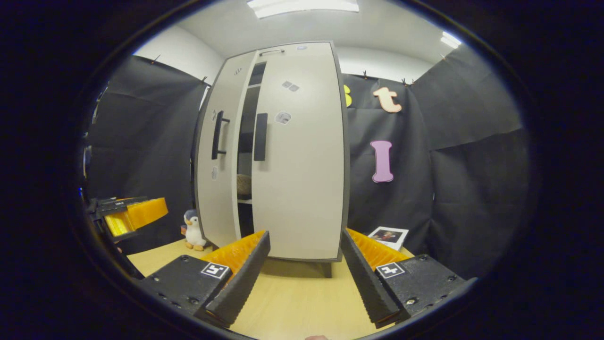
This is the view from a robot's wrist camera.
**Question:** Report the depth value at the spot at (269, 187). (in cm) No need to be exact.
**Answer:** Estimated at 40 cm.

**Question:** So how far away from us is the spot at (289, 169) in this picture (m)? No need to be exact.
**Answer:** It's 0.39 m away.

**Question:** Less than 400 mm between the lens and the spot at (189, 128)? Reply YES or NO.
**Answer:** NO

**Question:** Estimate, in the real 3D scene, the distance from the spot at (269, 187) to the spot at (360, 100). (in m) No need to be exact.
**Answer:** Around 0.96 m.

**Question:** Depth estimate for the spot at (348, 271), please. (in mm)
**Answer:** The camera is 431 mm from the spot at (348, 271).

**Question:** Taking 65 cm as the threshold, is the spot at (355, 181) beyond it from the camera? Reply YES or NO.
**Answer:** YES

